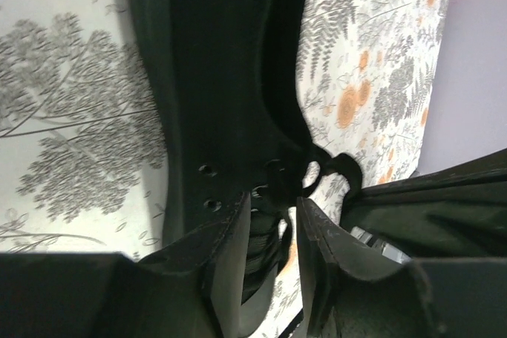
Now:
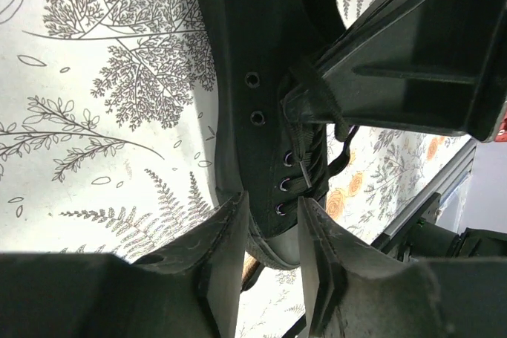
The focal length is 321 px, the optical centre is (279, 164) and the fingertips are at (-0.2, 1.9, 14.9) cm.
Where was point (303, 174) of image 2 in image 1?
[259, 254]
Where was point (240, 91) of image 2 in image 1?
[192, 173]
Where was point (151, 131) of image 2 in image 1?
[90, 219]
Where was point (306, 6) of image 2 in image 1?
[269, 109]
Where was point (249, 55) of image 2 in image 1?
[204, 143]
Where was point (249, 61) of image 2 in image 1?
[203, 149]
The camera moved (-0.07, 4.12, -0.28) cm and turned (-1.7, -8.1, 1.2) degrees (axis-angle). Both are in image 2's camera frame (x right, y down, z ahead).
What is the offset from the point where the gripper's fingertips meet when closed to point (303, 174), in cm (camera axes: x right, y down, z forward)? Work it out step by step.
Same point in image 1: (259, 254)
Lens distortion: small
Without the rotation = (259, 254) rotated by (1.7, 8.1, -1.2) degrees = (306, 244)
Disparity in y = 244 − 174 = 70 px
Pixels from centre = 244 − 164 = 80 px
Depth = (focal length × move down − pixels from centre × move ahead) ÷ disparity = (321 × 4.12 − 80 × (-0.28)) ÷ 70 = (1322.52 − (-22.4)) ÷ 70 = 1344.92 ÷ 70 = 19.2 cm
Right of the camera = (x − centre x) × depth ÷ focal length = (303 − 279) × 19.2 ÷ 321 = 1.4 cm
Down from the camera = (y − centre y) × depth ÷ focal length = (174 − 164) × 19.2 ÷ 321 = 0.6 cm
Offset = (right, down, depth) − fingertips = (1.4, 0.6, 19.2) − (-0.2, 1.9, 14.9) = (1.6, -1.3, 4.3) cm
Is that point where the fingertips would close? no
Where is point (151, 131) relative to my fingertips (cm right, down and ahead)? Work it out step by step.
Same point in image 1: (90, 219)
Lens distortion: small
Without the rotation = (90, 219) rotated by (1.7, 8.1, -1.2) degrees = (148, 209)
Disparity in y = 209 − 131 = 78 px
Pixels from centre = 209 − 164 = 45 px
Depth = (focal length × move down − pixels from centre × move ahead) ÷ disparity = (321 × 4.12 − 45 × (-0.28)) ÷ 78 = (1322.52 − (-12.6)) ÷ 78 = 1335.12 ÷ 78 = 17.1 cm
Right of the camera = (x − centre x) × depth ÷ focal length = (151 − 279) × 17.1 ÷ 321 = -6.8 cm
Down from the camera = (y − centre y) × depth ÷ focal length = (131 − 164) × 17.1 ÷ 321 = -1.8 cm
Offset = (right, down, depth) − fingertips = (-6.8, -1.8, 17.1) − (-0.2, 1.9, 14.9) = (-6.6, -3.7, 2.2) cm
Is that point where the fingertips would close? no
